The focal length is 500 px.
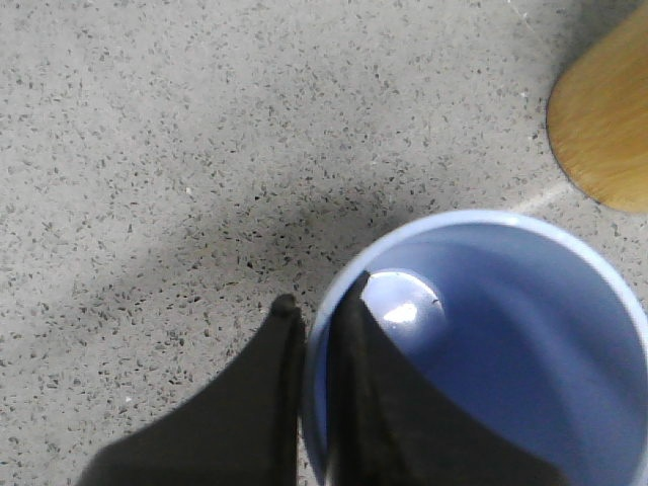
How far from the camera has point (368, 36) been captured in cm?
23.7

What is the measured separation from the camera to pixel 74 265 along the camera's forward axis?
21.1 centimetres

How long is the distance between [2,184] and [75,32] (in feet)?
0.249

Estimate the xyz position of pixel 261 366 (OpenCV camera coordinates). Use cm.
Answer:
(-1.1, 2.5, 8.6)

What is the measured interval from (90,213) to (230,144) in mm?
67

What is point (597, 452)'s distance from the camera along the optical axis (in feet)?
0.389

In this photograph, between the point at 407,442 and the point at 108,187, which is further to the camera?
the point at 108,187

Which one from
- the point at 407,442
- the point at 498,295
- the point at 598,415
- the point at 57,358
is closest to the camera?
the point at 407,442

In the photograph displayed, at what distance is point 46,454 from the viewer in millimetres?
198

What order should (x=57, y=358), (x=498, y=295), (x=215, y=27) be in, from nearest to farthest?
(x=498, y=295)
(x=57, y=358)
(x=215, y=27)

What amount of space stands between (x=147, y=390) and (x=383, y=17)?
0.647 feet

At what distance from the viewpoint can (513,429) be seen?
0.471 feet

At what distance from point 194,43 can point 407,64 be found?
10.0 centimetres

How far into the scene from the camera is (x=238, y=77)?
230 millimetres

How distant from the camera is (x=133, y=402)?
0.203 m

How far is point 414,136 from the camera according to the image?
229 mm

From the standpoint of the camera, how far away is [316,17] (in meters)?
0.237

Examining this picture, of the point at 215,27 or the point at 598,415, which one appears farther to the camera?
the point at 215,27

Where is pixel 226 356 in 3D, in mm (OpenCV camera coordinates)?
(-41, 57, 208)

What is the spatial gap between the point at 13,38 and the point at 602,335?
259 mm

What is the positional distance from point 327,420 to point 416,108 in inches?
6.42

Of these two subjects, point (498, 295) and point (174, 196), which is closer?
point (498, 295)

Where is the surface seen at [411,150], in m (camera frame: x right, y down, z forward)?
(0.040, -0.032, 0.228)
